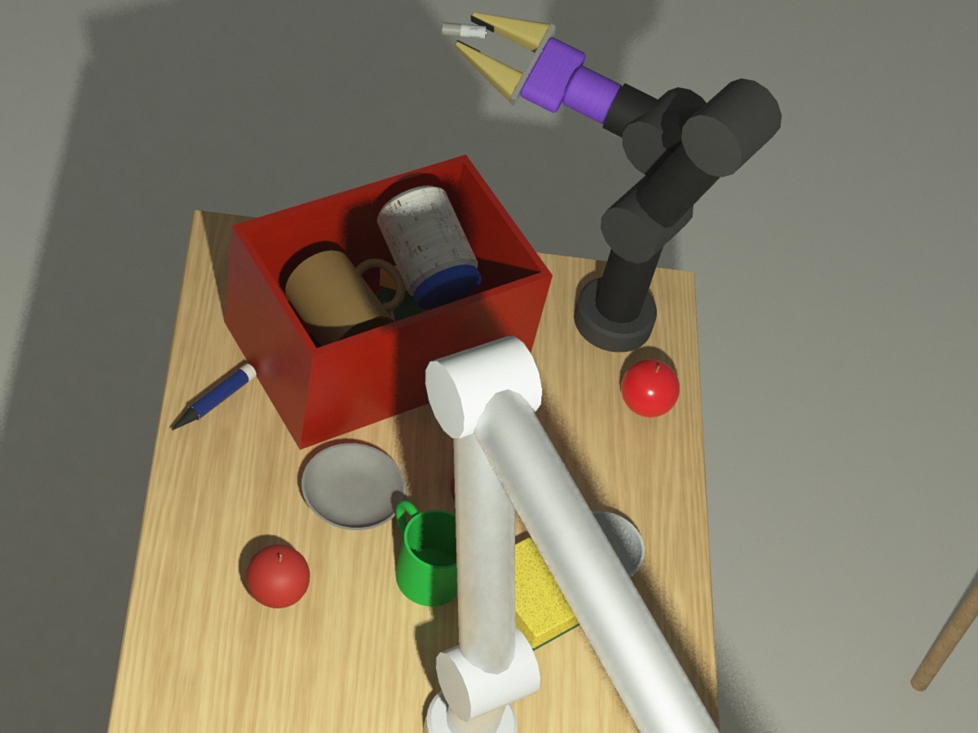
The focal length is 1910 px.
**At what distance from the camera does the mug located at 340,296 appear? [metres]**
2.11

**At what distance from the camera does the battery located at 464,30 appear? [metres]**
2.19

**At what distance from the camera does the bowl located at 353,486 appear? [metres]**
2.12

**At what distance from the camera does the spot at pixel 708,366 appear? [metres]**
3.39

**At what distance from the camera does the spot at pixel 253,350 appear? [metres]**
2.18

